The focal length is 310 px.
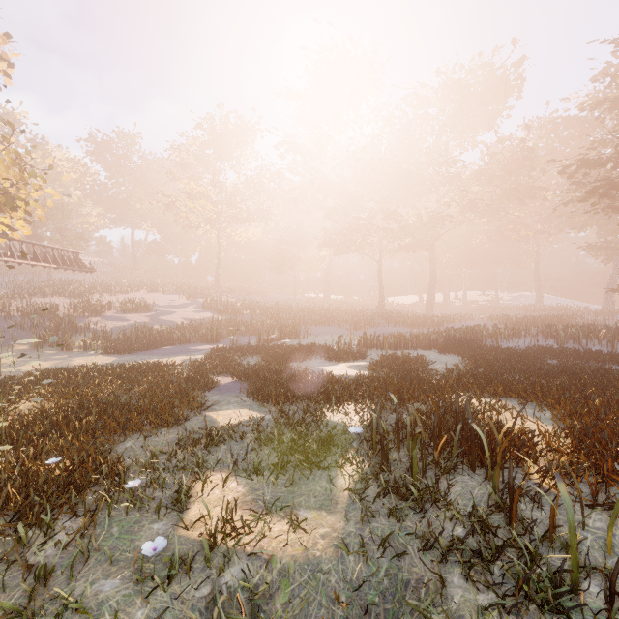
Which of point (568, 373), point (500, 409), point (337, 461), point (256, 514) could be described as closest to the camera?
point (256, 514)

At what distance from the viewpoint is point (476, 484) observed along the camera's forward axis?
496 centimetres

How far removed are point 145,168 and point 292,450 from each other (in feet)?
288

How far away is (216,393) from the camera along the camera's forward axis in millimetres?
10703

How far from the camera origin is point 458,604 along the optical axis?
9.90ft

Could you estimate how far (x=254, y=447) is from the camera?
6.36 m

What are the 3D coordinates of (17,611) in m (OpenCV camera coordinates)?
(-2.74, 2.84, 2.91)

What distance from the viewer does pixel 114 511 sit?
4.46 meters

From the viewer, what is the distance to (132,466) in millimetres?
5617

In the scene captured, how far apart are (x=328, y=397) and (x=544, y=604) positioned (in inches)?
262

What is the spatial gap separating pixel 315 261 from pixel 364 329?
24.8 metres

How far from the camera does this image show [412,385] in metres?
9.80

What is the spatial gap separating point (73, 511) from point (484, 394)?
33.7ft

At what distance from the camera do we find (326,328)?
108 ft

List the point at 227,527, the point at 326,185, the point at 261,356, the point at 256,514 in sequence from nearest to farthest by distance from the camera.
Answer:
the point at 227,527 < the point at 256,514 < the point at 261,356 < the point at 326,185

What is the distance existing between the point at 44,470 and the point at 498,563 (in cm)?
679

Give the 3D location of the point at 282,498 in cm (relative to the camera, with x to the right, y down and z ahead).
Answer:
(-40, 285, 467)

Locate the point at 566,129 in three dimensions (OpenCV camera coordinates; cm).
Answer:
(3881, -2726, 4678)

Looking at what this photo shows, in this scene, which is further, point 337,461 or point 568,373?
point 568,373

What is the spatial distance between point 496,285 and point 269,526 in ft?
247

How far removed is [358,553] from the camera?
3576mm

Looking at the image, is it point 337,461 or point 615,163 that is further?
point 615,163

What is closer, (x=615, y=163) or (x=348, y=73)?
(x=615, y=163)
